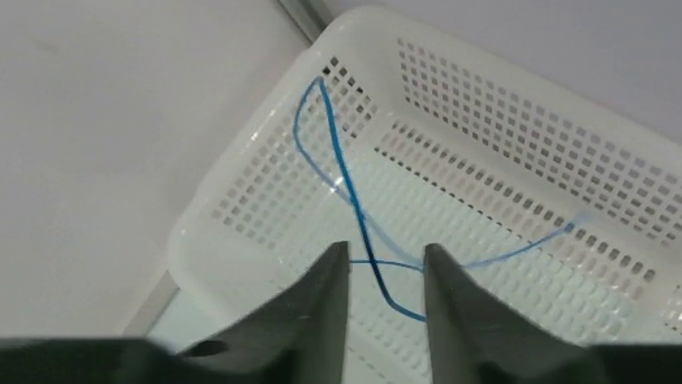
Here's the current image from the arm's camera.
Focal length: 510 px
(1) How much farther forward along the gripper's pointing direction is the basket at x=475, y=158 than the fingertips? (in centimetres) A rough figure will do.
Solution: 22
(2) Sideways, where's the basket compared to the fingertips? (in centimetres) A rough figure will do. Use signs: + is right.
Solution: 8
